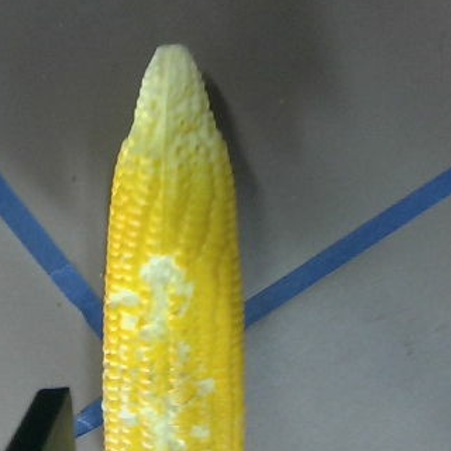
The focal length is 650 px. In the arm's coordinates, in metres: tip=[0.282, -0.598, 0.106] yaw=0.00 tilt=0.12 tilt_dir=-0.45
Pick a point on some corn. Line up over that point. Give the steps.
Corn: pixel (174, 310)
Spot straight below the gripper: (233, 301)
Error right in the picture: about -0.021 m
Error up in the picture: about 0.000 m
Picture right, in the arm's axes = (cos(yaw), sin(yaw)) = (cos(0.00), sin(0.00)) = (1.000, 0.000)
Picture up, in the arm's axes = (-sin(yaw), cos(yaw)) = (0.000, 1.000)
Move = error right * picture right + error up * picture up = -0.021 * (1.000, 0.000) + 0.000 * (0.000, 1.000) = (-0.021, 0.000) m
Target = tip + move = (0.282, -0.598) + (-0.021, 0.000) = (0.261, -0.598) m
Distance to move = sqrt((-0.021)^2 + 0.000^2) = 0.021 m
Lined up to begin with (within 0.02 m)? 0.021 >= 0.02, so no
